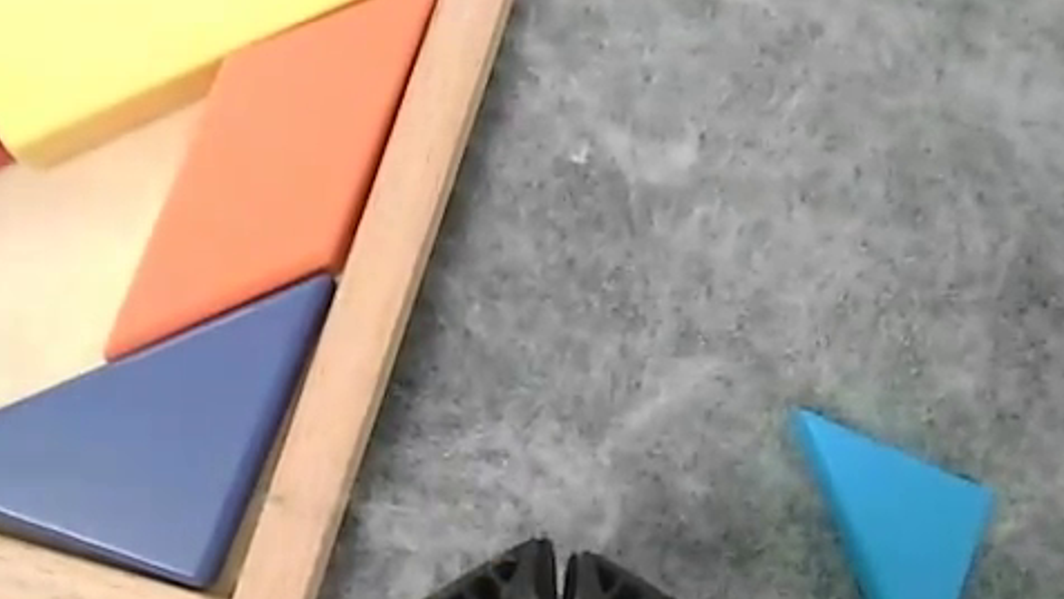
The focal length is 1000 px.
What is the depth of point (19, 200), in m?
0.150
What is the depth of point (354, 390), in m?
0.147
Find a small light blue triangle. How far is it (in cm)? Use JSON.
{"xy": [901, 533], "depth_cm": 15.9}
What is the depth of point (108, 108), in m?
0.147
